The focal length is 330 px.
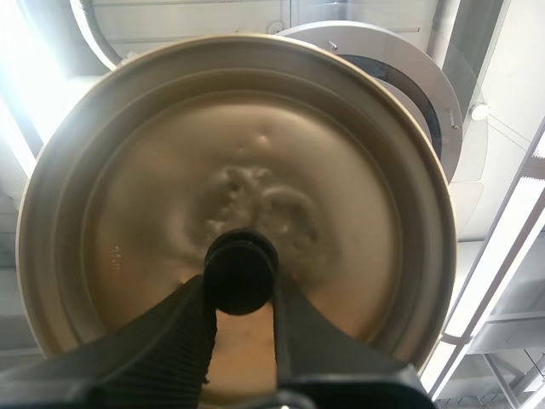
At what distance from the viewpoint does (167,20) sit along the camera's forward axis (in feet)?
4.368

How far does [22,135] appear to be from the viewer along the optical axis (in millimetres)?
1198

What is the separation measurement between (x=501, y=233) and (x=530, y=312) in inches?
43.35

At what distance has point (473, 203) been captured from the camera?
1306 millimetres

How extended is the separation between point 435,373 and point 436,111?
5.689 ft

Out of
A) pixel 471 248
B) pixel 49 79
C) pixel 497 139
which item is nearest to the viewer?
pixel 49 79

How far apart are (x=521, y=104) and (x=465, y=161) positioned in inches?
21.19

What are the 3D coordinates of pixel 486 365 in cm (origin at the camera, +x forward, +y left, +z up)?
(326.2, -207.1, -160.9)

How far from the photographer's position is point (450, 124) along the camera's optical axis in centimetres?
113.7

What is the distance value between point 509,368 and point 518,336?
4.974 feet

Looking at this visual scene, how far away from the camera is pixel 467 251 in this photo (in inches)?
81.28

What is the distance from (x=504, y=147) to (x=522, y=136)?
0.089m

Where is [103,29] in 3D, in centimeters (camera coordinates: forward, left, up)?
(135.5, 72.4, 72.1)

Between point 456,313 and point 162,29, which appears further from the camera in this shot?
point 456,313

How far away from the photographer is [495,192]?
181.7 centimetres

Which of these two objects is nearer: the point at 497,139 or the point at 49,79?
the point at 49,79

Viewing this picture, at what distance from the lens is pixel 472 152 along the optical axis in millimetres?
1314

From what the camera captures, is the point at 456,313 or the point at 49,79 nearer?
the point at 49,79

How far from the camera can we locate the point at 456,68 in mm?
1372

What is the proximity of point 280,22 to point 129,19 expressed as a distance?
613 millimetres

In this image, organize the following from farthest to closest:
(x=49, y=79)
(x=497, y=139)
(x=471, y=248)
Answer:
(x=471, y=248)
(x=497, y=139)
(x=49, y=79)

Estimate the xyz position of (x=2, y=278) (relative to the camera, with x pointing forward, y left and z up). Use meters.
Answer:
(2.074, 1.743, -0.472)

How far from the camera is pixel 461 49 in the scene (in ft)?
4.499
